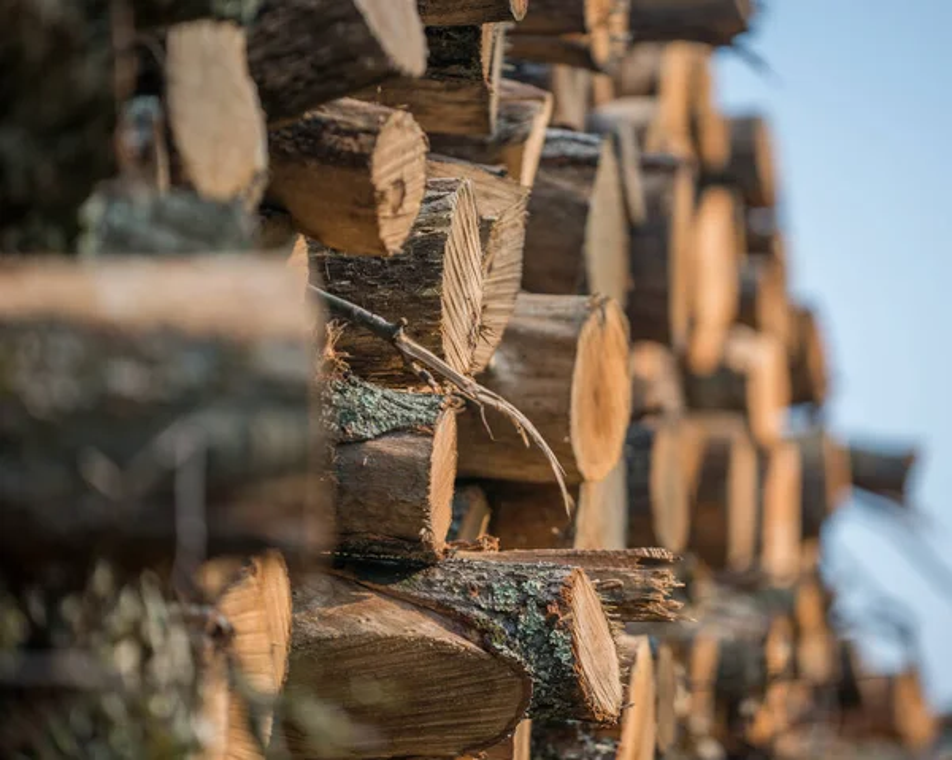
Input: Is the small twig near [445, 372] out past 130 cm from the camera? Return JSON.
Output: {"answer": true}
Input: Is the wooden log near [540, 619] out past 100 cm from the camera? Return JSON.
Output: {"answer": true}
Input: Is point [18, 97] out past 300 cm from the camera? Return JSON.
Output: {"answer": false}
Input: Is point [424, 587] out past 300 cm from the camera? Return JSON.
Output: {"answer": false}
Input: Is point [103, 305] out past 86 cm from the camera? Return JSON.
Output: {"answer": true}
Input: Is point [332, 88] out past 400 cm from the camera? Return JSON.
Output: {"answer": false}
